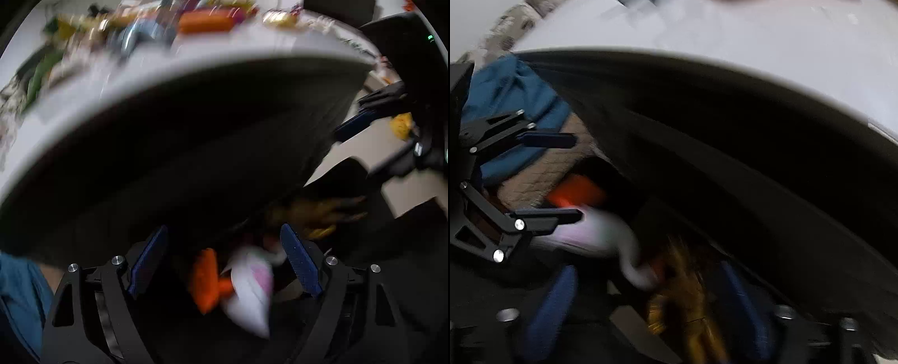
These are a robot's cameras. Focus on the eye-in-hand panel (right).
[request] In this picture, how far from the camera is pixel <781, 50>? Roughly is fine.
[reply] About 8 cm.
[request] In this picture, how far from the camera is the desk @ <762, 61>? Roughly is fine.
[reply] About 8 cm.
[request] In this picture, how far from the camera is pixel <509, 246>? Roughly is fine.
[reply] About 13 cm.
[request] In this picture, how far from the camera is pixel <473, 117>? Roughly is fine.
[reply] About 64 cm.
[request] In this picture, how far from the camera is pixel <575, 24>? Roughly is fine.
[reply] About 20 cm.
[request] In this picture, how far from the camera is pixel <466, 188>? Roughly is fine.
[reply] About 13 cm.
